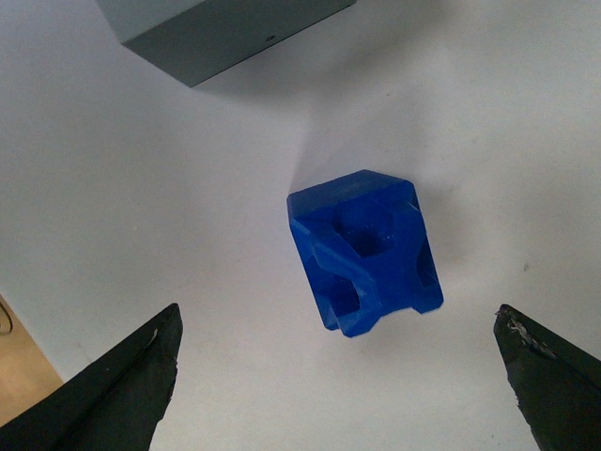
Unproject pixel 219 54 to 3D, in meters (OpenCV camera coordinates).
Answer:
(-0.032, -0.069, 0.146)

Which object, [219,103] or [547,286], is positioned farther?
[547,286]

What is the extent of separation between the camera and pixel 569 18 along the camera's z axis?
18.3 centimetres

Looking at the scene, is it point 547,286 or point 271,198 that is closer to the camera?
point 271,198

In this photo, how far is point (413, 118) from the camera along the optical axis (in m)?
0.187

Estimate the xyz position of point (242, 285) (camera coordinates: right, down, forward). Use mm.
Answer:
(-31, 29, 199)

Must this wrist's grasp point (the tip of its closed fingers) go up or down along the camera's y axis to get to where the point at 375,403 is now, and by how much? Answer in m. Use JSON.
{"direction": "down", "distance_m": 0.081}

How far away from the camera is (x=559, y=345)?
0.082m

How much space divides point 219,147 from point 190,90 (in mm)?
29

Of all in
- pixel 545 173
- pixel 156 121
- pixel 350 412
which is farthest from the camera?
pixel 350 412

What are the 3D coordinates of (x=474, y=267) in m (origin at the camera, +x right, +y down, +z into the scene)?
(0.097, 0.021, 0.208)

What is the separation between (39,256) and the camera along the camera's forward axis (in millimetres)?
188

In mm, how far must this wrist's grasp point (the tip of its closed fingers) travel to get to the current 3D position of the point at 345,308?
21

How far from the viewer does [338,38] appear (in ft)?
0.579

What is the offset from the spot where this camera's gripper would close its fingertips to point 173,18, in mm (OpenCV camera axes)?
(-43, -81, 2)

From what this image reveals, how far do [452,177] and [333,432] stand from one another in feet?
0.537

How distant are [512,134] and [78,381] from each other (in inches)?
8.28

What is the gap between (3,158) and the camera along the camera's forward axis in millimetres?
177

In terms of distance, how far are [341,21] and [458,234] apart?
12.4 centimetres

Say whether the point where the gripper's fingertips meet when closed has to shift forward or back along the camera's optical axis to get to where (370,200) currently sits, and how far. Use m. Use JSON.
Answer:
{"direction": "forward", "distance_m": 0.026}

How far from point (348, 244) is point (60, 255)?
0.156 meters

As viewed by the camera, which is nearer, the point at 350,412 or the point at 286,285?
the point at 286,285

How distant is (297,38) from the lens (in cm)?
17.5

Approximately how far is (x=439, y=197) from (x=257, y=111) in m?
0.104

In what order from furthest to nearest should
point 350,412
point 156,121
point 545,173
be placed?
point 350,412 > point 545,173 > point 156,121

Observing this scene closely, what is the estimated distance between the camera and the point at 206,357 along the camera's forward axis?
0.207 metres

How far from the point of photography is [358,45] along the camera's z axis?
17.8cm
